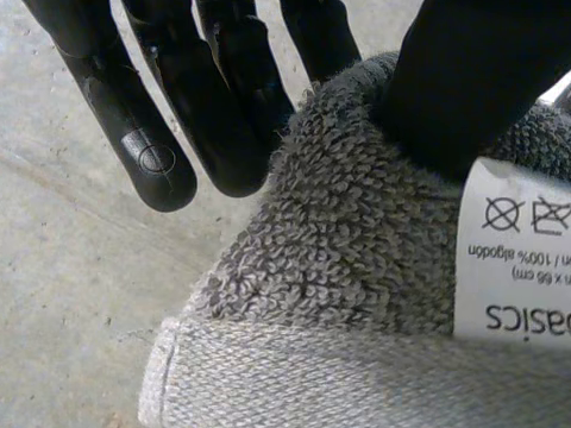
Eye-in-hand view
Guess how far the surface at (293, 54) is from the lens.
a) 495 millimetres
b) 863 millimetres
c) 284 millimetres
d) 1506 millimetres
b
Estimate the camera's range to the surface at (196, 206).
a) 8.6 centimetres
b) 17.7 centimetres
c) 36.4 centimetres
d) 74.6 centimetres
d
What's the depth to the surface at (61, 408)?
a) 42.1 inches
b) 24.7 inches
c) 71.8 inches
b
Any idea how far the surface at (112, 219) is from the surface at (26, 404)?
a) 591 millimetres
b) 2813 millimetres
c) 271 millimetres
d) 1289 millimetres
c
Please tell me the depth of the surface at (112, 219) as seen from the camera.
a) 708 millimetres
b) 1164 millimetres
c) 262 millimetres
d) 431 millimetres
a
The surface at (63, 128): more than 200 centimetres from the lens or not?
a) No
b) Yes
a
